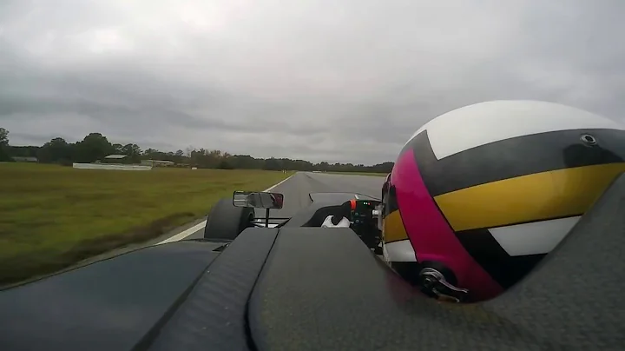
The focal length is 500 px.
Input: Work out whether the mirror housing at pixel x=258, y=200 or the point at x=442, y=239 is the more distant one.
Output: mirror housing at pixel x=258, y=200
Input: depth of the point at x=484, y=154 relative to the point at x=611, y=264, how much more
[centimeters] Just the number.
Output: 23.3
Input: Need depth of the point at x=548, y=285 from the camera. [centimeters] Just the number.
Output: 77.2
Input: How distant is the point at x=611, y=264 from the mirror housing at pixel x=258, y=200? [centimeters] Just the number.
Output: 113.0
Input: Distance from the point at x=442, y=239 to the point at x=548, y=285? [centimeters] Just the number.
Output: 25.2
